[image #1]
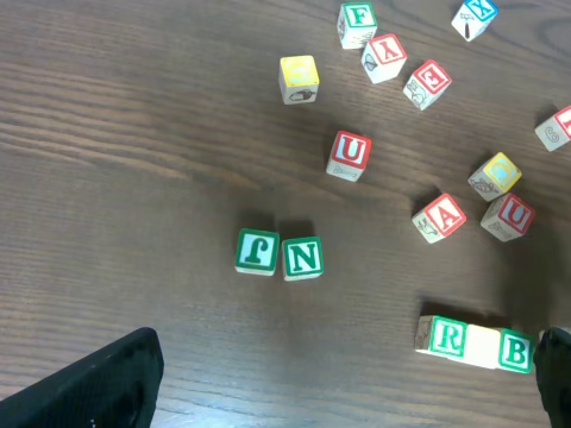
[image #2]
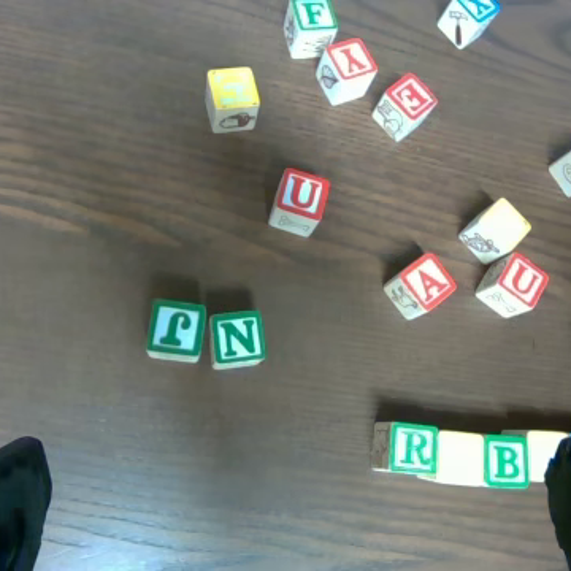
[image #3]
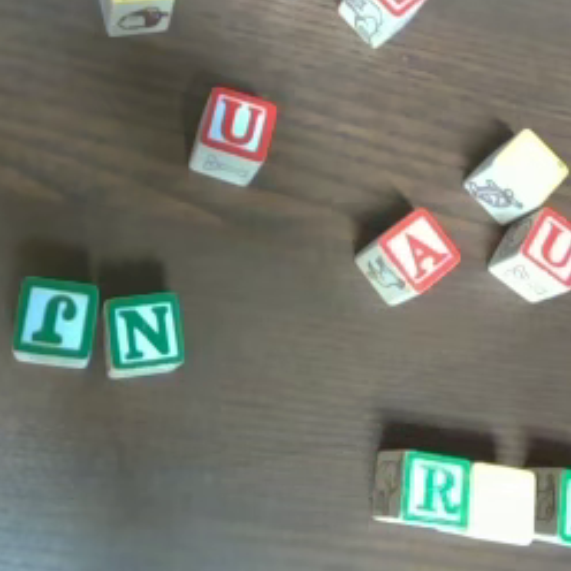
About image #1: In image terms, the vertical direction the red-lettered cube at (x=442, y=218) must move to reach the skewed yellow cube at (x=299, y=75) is up.
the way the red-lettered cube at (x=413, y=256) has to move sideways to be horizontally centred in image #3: left.
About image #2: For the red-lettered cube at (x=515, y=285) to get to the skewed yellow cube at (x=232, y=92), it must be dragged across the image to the left.
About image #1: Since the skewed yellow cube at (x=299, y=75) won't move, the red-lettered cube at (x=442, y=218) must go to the left in the image to meet it.
